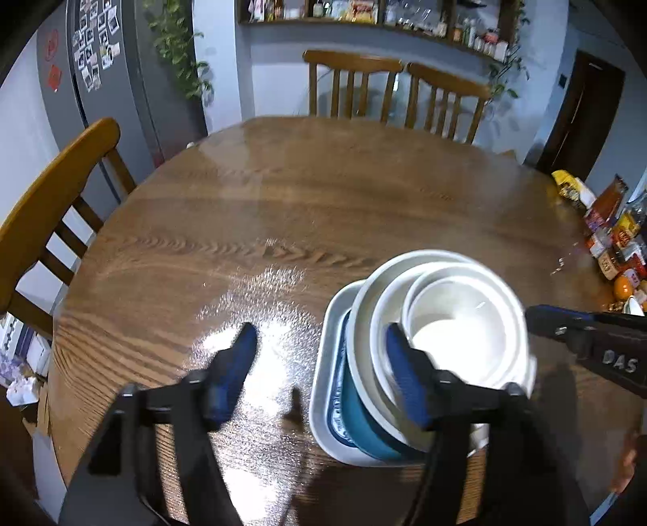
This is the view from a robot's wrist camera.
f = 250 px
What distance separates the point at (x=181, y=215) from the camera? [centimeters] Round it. 29 centimeters
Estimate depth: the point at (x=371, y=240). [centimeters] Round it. 27 centimeters
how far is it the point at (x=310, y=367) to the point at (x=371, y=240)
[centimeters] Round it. 15 centimeters
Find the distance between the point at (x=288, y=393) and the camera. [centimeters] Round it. 17 centimeters
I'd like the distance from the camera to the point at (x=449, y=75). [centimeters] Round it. 77 centimeters
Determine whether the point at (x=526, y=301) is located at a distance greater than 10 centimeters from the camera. yes
